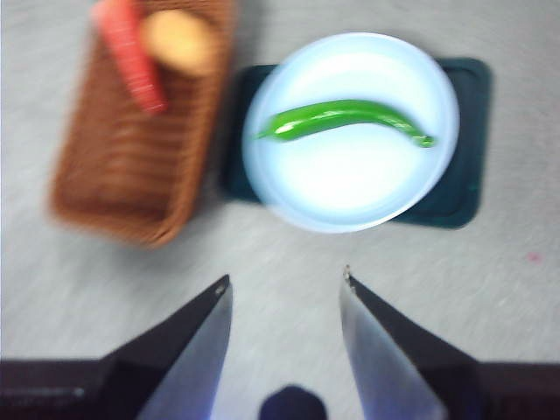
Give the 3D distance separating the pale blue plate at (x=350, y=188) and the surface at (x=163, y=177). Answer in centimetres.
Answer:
I'd say 22.2 centimetres.
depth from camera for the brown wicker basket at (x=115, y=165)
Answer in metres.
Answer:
That's 0.495 metres.
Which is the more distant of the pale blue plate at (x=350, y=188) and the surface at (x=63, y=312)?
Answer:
My answer is the surface at (x=63, y=312).
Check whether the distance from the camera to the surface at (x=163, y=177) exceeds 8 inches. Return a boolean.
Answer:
True
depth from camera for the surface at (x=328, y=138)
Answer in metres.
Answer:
It's about 0.404 metres away.
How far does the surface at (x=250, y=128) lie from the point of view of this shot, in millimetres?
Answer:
It's about 412 millimetres away.
